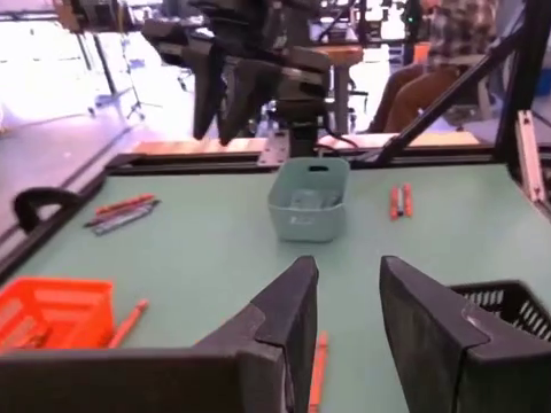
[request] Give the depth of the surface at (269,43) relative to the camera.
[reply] approximately 34.9 centimeters
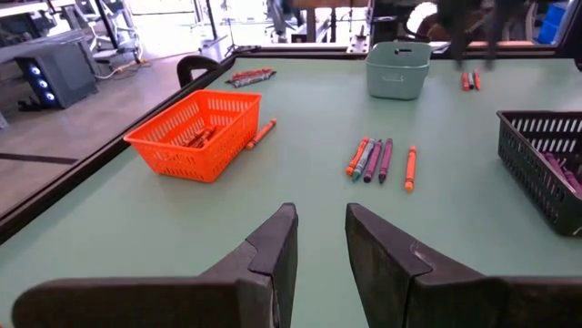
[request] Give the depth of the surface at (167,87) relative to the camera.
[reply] approximately 247.8 centimeters
